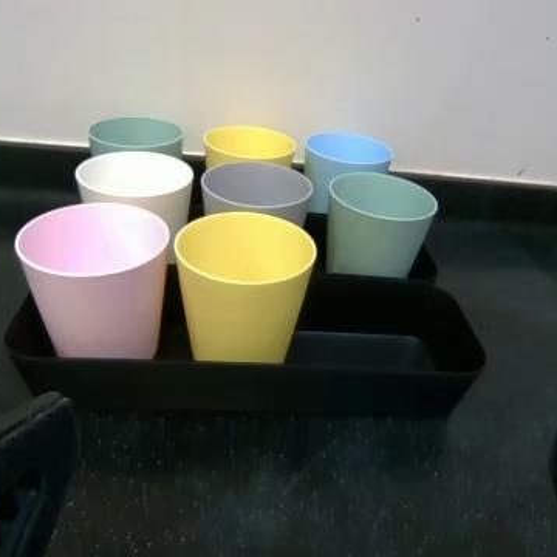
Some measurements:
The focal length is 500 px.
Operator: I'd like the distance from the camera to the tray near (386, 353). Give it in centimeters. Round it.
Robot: 34
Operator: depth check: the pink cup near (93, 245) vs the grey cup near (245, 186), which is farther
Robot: grey cup
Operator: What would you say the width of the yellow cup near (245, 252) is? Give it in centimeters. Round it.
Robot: 6
